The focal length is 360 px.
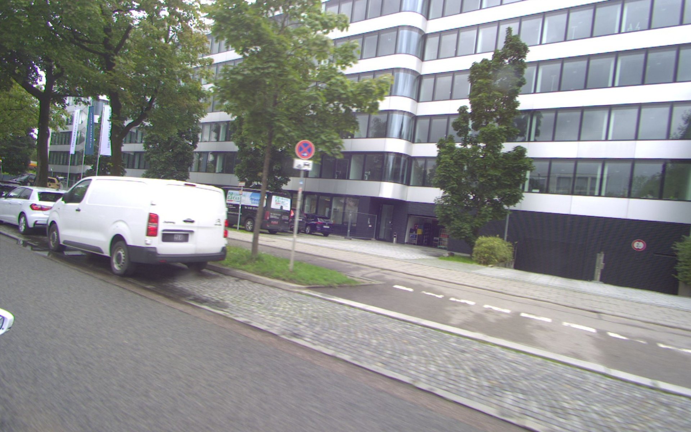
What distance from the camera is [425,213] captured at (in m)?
27.2

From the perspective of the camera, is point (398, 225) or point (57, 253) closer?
point (57, 253)

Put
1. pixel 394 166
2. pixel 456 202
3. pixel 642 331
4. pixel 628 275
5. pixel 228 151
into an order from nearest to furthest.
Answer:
pixel 642 331
pixel 456 202
pixel 628 275
pixel 394 166
pixel 228 151

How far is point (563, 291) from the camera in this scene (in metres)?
9.79

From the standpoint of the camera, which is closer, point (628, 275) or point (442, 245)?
point (628, 275)

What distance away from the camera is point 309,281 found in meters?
7.59

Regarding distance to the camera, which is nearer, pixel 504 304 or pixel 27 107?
pixel 504 304

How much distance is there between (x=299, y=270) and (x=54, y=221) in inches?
243

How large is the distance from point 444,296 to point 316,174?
2553 centimetres

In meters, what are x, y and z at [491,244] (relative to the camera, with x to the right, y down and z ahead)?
(6.71, 0.83, 16.54)

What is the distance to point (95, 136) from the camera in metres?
40.7

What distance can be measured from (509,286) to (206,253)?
7.82 metres

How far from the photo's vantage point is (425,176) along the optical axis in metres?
27.4

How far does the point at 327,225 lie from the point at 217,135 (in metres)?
20.3

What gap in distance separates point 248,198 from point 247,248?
8617 mm

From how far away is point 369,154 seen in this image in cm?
2807

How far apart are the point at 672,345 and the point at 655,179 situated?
2440 centimetres

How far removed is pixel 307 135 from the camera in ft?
28.7

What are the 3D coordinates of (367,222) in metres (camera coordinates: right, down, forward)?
(1.63, -0.25, 27.80)

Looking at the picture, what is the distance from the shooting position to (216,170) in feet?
125

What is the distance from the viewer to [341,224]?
29.1 m

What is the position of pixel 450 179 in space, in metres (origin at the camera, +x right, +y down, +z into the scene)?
(5.34, -2.30, 18.41)

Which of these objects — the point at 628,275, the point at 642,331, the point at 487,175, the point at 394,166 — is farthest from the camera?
the point at 394,166
